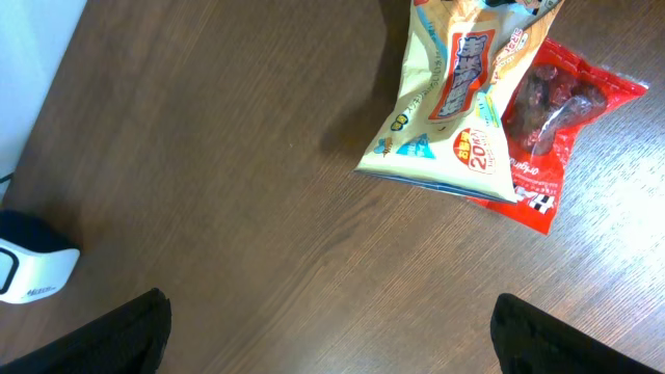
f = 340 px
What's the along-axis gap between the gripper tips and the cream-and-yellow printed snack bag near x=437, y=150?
Close to 0.189 m.
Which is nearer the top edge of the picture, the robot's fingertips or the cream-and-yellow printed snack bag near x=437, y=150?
The cream-and-yellow printed snack bag near x=437, y=150 is closer to the top edge than the robot's fingertips.
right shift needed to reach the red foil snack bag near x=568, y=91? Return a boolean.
true
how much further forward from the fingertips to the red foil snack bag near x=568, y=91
About 0.219 m, forward only.
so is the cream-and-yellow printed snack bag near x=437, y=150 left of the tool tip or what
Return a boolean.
false
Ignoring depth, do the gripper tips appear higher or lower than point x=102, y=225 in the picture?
In the picture, the gripper tips appear lower than point x=102, y=225.
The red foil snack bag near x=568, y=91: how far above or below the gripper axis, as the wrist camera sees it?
Shift 0.026 m up to line up.
